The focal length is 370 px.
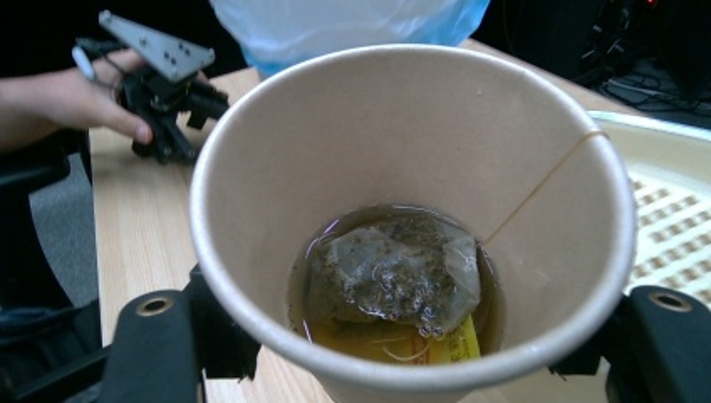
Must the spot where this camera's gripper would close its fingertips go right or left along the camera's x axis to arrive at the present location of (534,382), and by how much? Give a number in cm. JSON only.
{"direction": "right", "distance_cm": 9.1}

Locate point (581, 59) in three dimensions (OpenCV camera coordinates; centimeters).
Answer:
(96.8, -60.9, 153.8)

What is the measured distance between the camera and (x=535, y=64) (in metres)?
1.631

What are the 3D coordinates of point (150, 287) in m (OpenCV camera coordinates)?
(-0.173, 0.073, 0.308)

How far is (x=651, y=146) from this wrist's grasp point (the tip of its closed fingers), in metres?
0.192

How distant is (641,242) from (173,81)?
38.1 cm

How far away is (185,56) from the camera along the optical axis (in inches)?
13.74

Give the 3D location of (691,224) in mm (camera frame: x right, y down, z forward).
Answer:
(170, 11, 182)

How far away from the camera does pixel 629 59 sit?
1.709 m

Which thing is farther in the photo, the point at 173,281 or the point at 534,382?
the point at 173,281

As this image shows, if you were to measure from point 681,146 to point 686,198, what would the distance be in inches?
1.15

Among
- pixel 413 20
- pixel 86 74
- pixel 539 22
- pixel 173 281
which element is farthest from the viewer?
pixel 539 22

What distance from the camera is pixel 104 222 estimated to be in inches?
14.54

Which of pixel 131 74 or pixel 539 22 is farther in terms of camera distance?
pixel 539 22

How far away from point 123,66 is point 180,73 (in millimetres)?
59

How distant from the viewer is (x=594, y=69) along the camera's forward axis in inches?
63.69

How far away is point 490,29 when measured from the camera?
160.1 cm

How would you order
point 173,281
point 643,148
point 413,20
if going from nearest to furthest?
point 643,148, point 413,20, point 173,281

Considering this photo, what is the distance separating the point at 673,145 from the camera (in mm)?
201

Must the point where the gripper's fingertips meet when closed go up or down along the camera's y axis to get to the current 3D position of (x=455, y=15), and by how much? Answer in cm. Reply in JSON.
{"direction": "up", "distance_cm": 14.3}

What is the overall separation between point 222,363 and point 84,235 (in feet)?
4.822

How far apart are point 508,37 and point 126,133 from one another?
1701 mm

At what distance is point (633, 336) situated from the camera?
6.2cm

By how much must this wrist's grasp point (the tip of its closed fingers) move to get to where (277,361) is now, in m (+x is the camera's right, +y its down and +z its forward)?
(-0.063, 0.105, 0.145)

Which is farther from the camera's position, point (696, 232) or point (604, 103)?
point (604, 103)

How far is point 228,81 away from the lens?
56.8 cm

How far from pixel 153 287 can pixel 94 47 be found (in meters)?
0.244
